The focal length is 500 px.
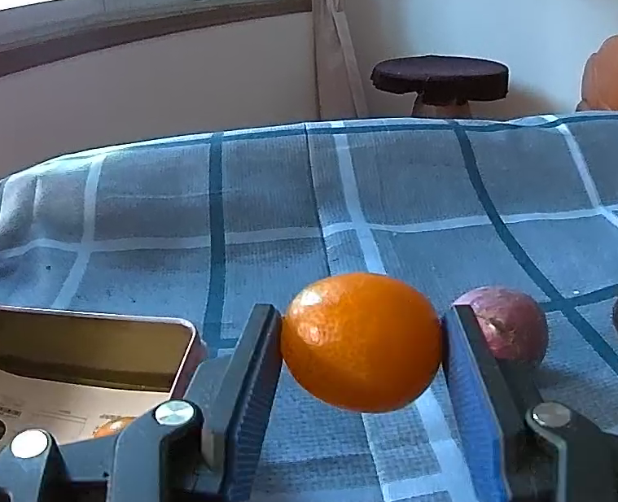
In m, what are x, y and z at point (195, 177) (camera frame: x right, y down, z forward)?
(-0.090, -0.056, 0.385)

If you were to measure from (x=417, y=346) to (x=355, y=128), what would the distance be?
0.325 metres

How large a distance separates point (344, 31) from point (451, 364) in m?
2.458

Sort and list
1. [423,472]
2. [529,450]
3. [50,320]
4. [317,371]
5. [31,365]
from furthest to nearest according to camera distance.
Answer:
[31,365] > [50,320] > [423,472] > [317,371] > [529,450]

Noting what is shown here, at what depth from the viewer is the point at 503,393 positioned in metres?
0.085

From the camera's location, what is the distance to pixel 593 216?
361 millimetres

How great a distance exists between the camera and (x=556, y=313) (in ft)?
0.876

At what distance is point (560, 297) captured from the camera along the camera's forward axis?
28.1 cm

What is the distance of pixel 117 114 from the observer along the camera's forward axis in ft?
4.366

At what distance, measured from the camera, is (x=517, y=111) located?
237.3 cm

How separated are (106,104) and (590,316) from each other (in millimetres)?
1338

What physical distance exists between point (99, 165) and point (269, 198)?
0.497 ft

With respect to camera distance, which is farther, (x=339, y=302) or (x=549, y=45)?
(x=549, y=45)

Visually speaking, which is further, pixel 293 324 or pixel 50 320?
pixel 50 320

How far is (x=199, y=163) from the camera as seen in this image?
15.50 inches

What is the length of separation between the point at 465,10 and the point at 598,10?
2.275 ft

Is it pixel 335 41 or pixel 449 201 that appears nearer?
pixel 449 201

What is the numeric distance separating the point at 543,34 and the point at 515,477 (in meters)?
2.583

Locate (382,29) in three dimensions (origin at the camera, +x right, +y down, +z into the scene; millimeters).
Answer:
(377, -1168, 2451)

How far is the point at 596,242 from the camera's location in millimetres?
326

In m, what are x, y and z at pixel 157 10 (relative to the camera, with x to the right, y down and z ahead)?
(-0.508, -0.759, 1.435)

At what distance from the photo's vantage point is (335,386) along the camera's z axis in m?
0.111

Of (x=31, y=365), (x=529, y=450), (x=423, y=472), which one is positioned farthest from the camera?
(x=31, y=365)
